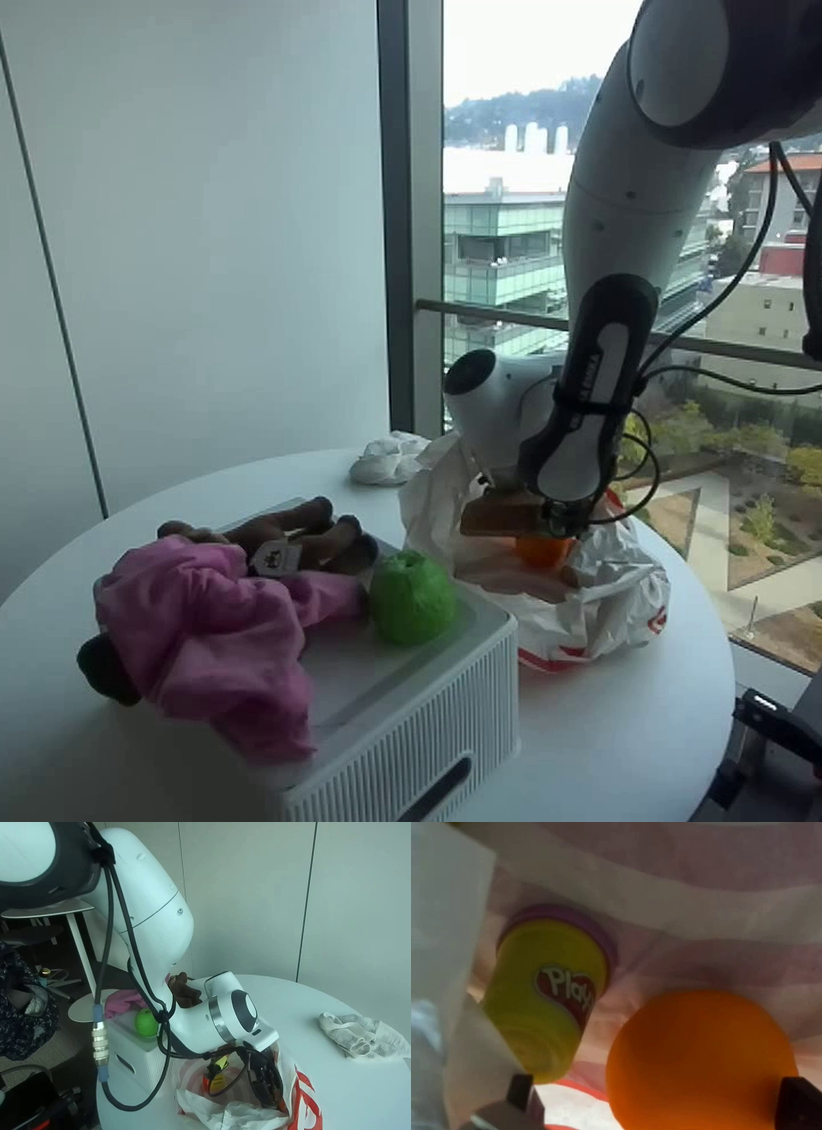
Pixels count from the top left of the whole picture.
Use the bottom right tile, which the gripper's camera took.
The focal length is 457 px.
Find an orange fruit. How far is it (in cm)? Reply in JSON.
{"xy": [696, 1067], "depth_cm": 15.7}
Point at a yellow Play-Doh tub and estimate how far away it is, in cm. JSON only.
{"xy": [547, 997], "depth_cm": 15.4}
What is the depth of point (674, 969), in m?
0.182
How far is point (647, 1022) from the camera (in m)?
0.171
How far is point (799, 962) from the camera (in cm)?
16.5
